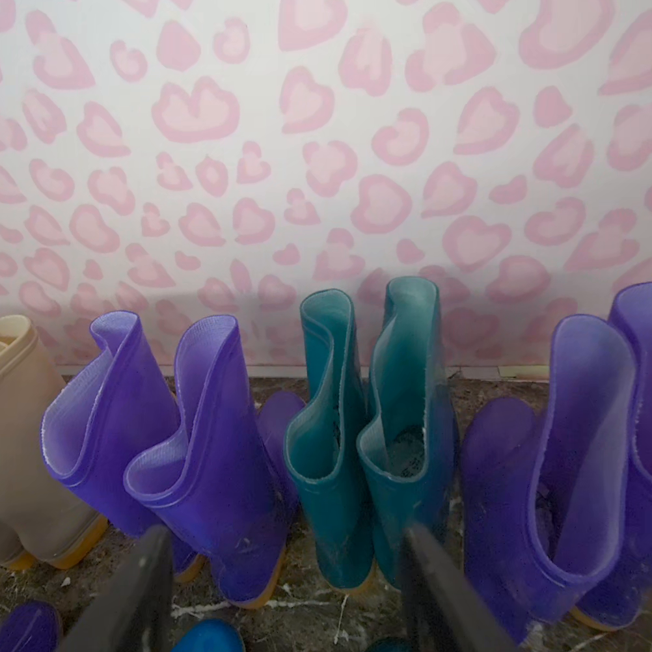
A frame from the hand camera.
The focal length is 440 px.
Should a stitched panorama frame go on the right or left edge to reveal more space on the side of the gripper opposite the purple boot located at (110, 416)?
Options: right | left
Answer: right
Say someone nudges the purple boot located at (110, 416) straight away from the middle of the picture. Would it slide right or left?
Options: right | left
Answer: left
